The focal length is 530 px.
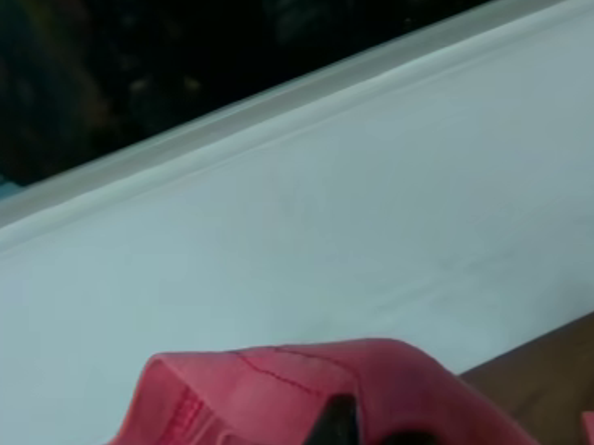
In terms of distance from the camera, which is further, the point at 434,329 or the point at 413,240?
the point at 434,329

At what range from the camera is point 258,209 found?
1.526 feet

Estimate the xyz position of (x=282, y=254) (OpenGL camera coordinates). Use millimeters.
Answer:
(-12, -30, -489)

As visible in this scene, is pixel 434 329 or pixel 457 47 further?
pixel 434 329

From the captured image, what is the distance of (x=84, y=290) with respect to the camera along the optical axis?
0.47 m

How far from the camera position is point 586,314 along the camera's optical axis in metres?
0.59

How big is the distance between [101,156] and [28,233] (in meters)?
0.09

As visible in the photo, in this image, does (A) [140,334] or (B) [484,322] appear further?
(B) [484,322]

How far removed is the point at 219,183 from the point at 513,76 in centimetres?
27.3

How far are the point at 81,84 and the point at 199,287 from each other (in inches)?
7.60

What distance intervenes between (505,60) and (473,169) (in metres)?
0.10

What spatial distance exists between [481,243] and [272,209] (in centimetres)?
21.9

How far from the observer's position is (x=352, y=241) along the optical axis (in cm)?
49.5

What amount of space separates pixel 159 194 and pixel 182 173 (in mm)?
26

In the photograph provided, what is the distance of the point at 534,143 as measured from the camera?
18.86 inches

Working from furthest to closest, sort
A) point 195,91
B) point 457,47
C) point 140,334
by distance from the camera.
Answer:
point 140,334 > point 195,91 > point 457,47

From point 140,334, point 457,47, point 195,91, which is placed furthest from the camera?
point 140,334

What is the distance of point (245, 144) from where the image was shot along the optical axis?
44.0 centimetres

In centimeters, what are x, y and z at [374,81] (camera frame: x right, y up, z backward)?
(6.6, 11.7, -43.7)

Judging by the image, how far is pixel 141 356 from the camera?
513mm

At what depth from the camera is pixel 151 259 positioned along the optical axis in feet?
1.54

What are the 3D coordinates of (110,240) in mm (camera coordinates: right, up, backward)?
(-151, -15, -457)

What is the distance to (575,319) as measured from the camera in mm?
595
